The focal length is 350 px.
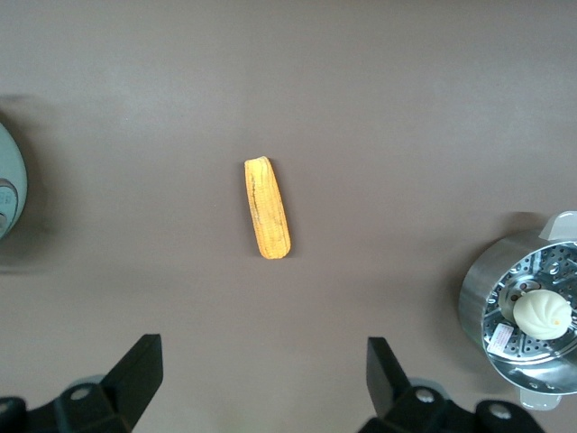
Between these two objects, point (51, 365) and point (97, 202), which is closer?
point (97, 202)

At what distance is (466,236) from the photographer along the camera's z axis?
21.91 inches

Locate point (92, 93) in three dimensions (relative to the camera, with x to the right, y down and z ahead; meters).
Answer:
(-0.302, -0.190, 0.526)

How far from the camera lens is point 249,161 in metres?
0.51

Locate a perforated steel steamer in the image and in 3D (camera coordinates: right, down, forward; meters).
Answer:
[487,299], at (0.279, 0.115, 0.492)

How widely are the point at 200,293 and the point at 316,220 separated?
231 millimetres

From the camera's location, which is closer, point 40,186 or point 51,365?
point 40,186

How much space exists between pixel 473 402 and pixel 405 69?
578mm

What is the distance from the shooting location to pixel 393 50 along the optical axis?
505mm

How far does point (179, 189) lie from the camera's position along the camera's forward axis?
0.55m

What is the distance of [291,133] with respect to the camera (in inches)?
20.93

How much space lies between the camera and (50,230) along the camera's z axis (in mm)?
570

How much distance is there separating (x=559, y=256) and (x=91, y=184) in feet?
2.42

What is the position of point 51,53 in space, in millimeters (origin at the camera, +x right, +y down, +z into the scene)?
(-358, -246, 517)

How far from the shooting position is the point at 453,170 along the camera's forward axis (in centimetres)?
53.7

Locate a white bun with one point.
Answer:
(541, 312)

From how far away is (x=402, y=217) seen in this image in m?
0.55

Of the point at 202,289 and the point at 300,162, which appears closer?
the point at 300,162

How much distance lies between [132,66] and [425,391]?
57.1cm
